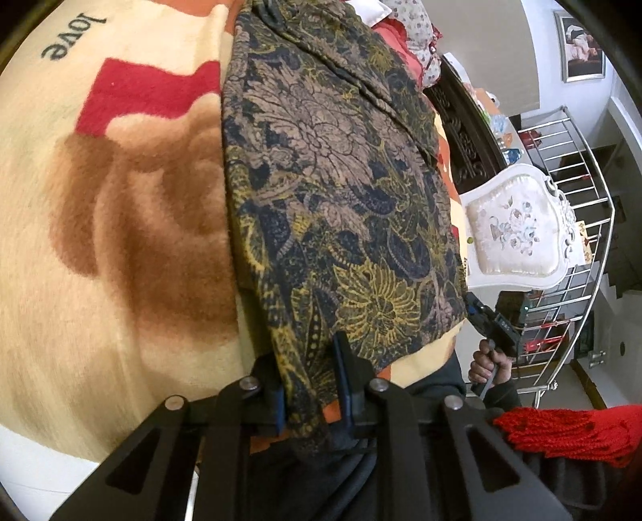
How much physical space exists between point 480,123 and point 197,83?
1.463 metres

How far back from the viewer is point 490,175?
36.13 inches

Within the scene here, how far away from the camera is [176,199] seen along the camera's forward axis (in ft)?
0.274

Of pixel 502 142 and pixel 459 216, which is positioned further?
pixel 502 142

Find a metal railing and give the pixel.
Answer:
[603, 250]

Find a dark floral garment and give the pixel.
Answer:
(341, 188)

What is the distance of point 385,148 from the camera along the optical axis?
25.0 cm

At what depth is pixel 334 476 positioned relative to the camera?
0.135 metres

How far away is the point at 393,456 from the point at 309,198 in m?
0.137

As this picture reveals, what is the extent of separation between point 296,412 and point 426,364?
204mm

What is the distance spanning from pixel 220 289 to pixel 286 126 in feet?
0.383

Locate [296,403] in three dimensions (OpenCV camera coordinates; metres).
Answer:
(-0.005, 0.048, 0.082)

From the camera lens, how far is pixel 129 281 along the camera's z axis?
0.072 metres

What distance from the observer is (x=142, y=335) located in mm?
73

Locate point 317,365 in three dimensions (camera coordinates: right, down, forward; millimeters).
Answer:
(4, 47, 120)

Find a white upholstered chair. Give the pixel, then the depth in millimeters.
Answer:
(517, 228), 675 millimeters

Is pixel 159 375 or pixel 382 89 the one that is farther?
pixel 382 89

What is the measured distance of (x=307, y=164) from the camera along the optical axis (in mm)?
151

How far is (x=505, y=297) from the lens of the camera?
0.397 metres

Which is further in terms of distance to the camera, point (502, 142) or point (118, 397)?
point (502, 142)
